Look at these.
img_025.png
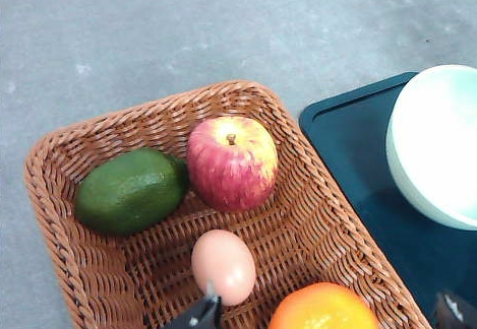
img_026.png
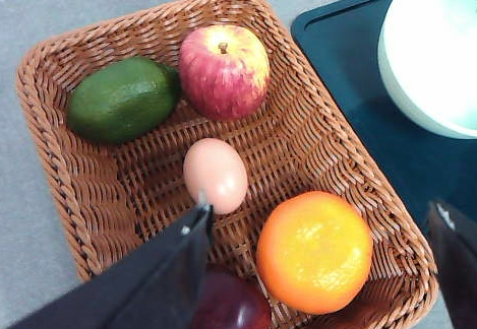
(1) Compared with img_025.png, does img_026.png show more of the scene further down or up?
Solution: Down.
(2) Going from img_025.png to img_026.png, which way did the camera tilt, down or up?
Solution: Down.
